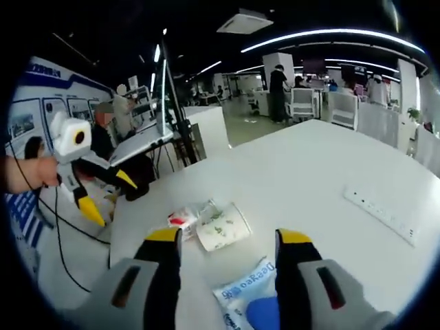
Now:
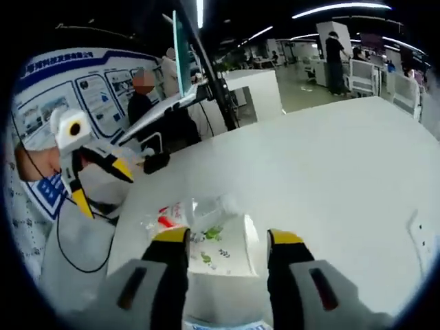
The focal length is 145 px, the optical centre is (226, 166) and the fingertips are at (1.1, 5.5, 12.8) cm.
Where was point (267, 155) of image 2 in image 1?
[232, 176]
